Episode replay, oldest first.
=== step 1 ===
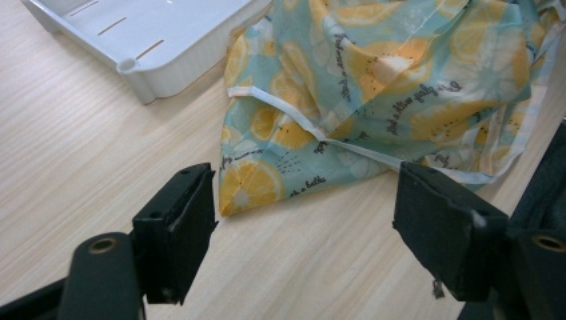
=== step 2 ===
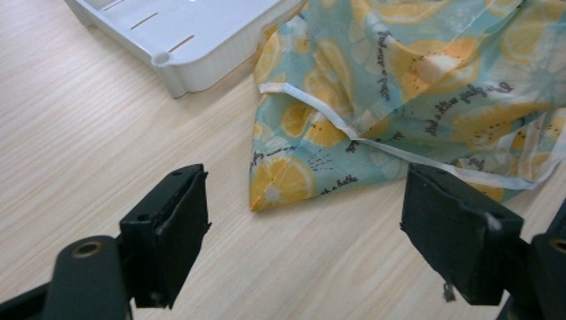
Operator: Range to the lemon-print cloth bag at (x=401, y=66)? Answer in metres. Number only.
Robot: 0.136
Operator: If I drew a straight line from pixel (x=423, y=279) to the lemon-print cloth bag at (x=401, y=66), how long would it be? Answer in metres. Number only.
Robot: 0.120
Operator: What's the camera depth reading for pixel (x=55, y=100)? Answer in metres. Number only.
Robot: 0.256
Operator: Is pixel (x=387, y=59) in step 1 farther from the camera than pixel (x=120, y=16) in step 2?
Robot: Nope.
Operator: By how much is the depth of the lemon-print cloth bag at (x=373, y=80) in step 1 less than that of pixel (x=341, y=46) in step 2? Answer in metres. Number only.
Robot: 0.031
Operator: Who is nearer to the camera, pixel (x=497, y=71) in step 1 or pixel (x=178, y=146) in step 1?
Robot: pixel (x=497, y=71) in step 1
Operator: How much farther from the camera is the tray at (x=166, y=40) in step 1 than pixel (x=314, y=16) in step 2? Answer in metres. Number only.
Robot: 0.091
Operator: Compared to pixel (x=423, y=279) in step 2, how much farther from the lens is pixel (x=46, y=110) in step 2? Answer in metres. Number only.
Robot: 0.084
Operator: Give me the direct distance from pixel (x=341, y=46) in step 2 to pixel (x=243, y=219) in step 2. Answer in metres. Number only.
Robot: 0.122
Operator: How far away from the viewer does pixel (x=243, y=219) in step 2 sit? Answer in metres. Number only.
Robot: 0.190
